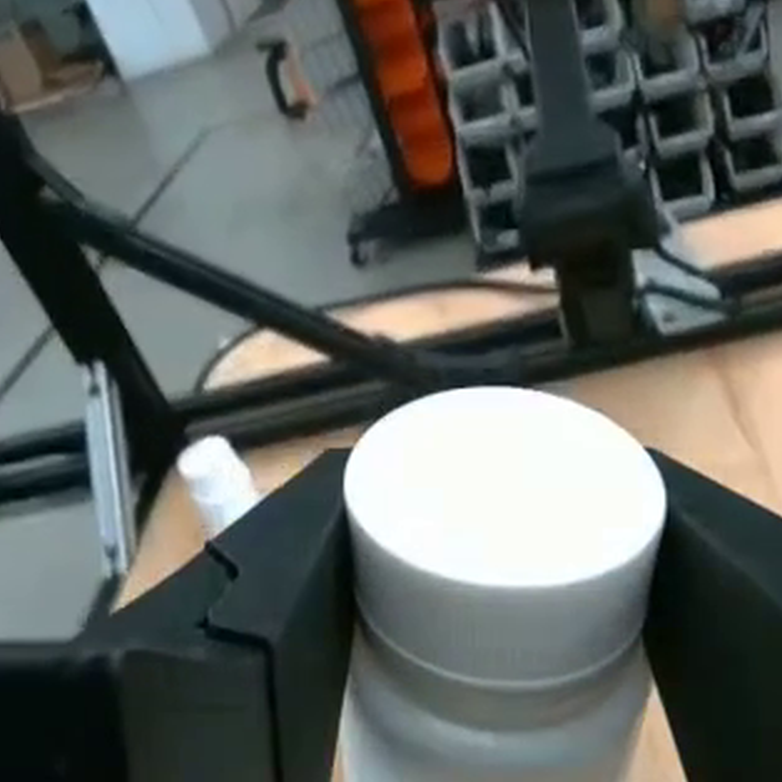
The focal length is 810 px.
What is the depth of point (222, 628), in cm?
6.0
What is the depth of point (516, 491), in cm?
8.6
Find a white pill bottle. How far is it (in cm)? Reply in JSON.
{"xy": [499, 484], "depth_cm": 8.8}
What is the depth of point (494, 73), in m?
2.00
